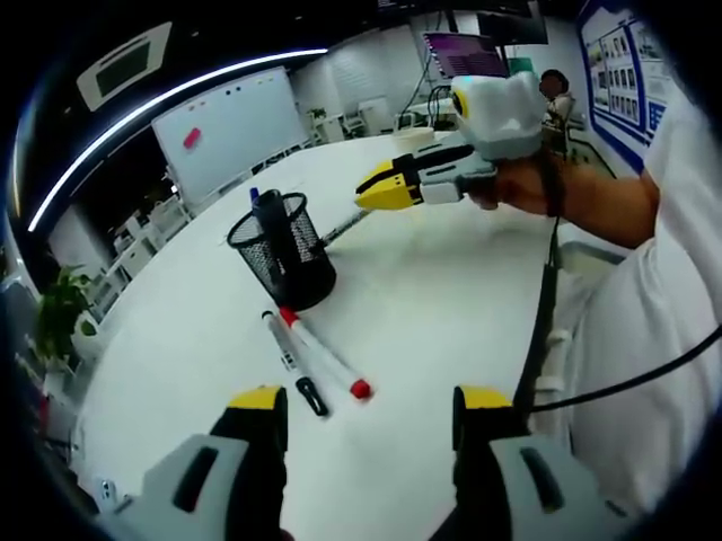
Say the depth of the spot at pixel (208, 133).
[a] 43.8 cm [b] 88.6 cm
[b]
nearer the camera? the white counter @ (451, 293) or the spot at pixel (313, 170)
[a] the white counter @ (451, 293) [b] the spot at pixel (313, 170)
[a]
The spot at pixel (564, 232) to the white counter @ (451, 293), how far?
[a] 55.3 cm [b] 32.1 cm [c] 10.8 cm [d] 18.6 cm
[b]
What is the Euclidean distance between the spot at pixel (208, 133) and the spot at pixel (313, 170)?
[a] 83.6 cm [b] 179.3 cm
[a]
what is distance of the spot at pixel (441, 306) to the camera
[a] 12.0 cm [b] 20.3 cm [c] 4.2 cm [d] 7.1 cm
[b]
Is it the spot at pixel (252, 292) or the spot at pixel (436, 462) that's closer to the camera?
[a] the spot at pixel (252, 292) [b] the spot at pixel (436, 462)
[b]
